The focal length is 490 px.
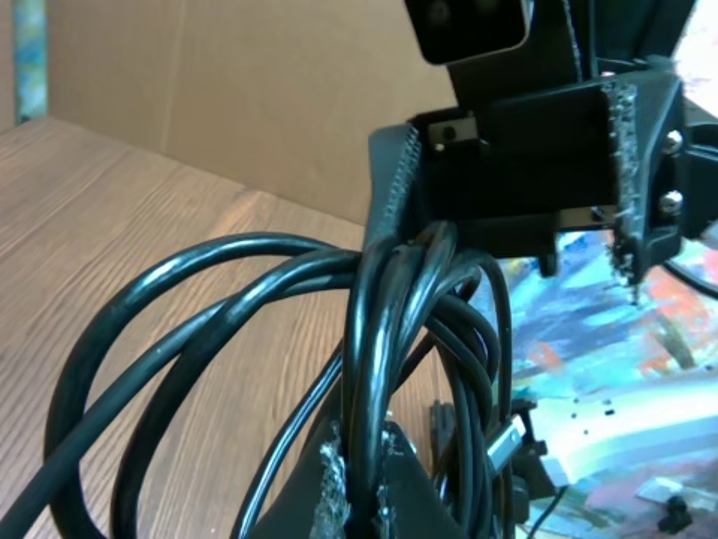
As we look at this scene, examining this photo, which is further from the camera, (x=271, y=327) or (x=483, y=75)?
(x=271, y=327)

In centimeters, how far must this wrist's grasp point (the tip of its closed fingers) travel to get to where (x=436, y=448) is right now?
54.6

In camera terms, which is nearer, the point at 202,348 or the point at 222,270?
the point at 202,348

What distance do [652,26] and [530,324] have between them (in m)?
0.935

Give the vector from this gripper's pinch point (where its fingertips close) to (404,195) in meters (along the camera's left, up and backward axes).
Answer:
(-0.016, 0.061, -0.085)

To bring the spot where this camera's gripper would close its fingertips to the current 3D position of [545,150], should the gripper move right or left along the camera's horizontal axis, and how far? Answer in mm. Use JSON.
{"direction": "right", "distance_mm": 75}

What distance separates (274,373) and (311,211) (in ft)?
1.343

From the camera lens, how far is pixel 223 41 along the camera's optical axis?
78.8 centimetres

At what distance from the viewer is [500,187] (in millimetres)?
215

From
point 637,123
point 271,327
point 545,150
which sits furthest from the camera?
point 271,327

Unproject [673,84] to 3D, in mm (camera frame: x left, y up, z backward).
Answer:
(-106, 62, -159)

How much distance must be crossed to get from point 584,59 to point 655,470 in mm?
1515

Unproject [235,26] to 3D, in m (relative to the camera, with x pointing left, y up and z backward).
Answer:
(0.195, 0.386, -0.773)

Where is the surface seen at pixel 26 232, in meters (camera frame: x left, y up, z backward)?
(0.439, 0.049, -0.647)

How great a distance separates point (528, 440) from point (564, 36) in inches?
13.68

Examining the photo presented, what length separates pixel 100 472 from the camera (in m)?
0.449

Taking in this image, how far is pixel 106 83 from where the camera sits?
33.33 inches

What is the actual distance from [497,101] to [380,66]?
25.33 inches

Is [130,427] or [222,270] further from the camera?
[222,270]

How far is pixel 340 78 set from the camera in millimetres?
805

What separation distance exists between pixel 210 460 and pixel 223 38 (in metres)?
0.640

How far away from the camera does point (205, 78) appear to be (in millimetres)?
826

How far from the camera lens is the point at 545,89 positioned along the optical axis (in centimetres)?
19.6

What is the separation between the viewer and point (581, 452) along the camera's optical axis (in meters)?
0.407

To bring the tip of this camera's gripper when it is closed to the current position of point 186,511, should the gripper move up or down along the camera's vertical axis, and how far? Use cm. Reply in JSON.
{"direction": "down", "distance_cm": 19.0}

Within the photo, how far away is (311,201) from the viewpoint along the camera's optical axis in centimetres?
94.2

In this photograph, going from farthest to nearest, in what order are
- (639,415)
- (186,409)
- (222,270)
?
(222,270) → (186,409) → (639,415)
